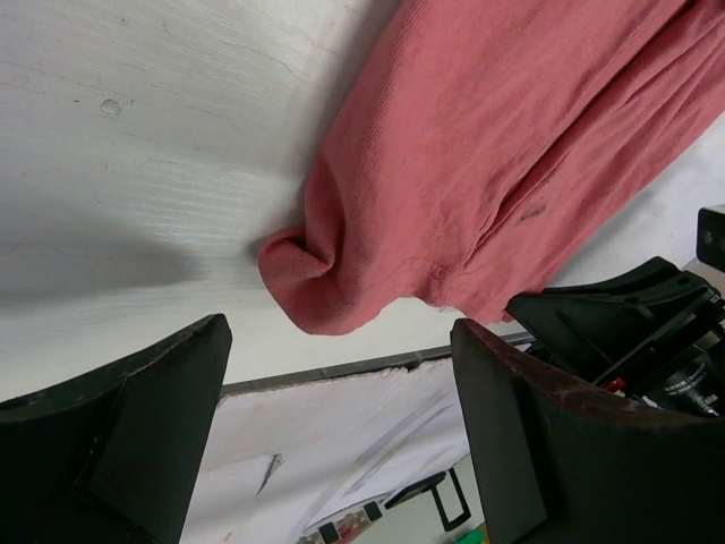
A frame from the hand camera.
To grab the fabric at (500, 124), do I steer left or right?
Looks like right.
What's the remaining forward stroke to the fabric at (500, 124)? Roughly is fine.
Roughly 7 centimeters.
